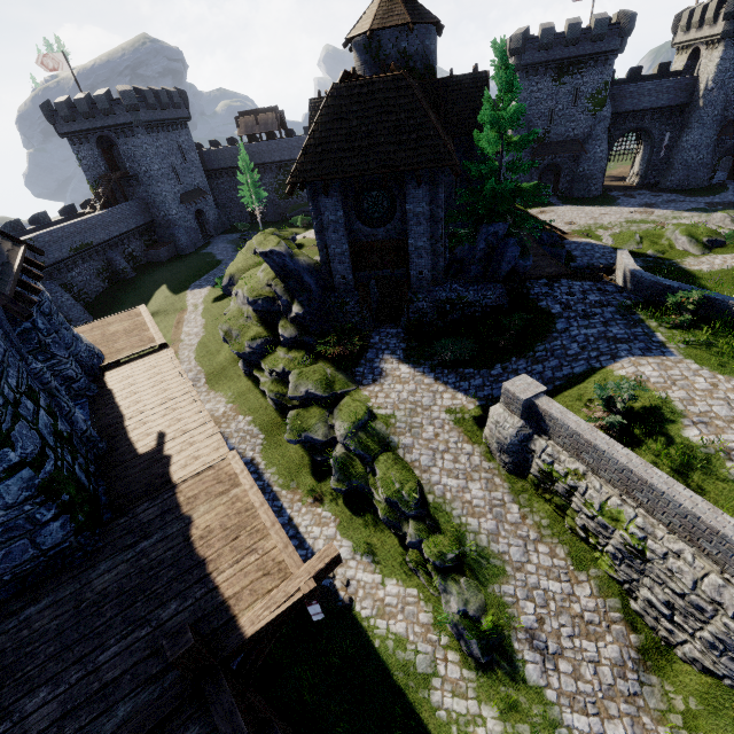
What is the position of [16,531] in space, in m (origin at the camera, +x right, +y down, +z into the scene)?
(-6.31, 2.97, 6.61)

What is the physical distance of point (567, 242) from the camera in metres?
27.8

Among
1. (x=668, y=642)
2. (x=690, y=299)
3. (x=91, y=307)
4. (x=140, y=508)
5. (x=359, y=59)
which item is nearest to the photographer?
(x=140, y=508)

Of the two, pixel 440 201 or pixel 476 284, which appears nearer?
pixel 440 201

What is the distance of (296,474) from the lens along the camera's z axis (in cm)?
1591

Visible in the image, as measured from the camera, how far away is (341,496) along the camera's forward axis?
47.7 feet

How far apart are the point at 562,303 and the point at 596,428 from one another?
7.39 metres

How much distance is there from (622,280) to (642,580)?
536 inches

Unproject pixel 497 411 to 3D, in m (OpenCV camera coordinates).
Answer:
(4.51, 1.53, 12.71)

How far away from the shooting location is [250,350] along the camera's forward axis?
19.1 metres

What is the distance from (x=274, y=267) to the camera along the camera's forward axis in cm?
1867

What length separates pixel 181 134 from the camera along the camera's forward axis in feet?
154

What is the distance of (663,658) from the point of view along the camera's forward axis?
934cm

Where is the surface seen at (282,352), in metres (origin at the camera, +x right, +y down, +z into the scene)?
(-4.23, -0.72, 18.41)

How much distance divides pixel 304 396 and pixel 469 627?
10339mm

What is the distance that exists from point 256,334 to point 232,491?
40.2 ft

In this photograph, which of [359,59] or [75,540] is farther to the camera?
[359,59]

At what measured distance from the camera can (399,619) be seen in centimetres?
1088

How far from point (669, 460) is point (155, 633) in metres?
12.1

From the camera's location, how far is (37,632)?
20.5 feet

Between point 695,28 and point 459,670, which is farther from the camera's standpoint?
point 695,28

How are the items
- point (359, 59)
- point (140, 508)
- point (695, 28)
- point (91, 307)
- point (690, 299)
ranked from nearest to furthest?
point (140, 508) → point (690, 299) → point (359, 59) → point (91, 307) → point (695, 28)

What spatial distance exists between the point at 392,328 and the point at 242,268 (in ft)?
38.4
